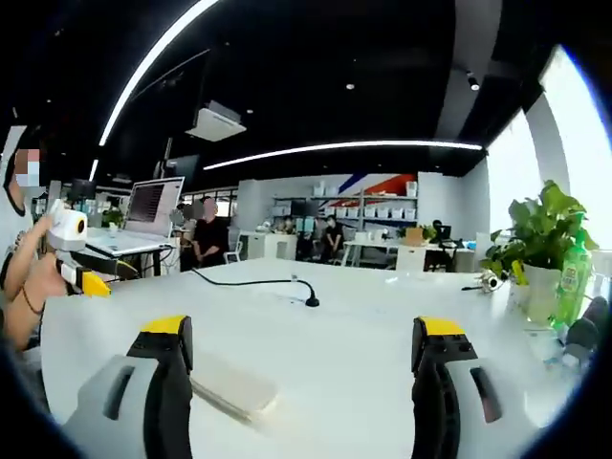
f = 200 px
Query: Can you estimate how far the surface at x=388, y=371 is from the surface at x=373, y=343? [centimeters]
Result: Approx. 8.4 centimeters
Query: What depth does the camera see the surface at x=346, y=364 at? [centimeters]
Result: Approx. 24.7 centimeters
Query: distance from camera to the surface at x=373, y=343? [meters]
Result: Approx. 0.302 meters
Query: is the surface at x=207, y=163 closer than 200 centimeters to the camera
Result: Nope
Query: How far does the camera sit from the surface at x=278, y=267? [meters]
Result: Approx. 0.958 meters
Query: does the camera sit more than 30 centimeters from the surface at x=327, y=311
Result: Yep
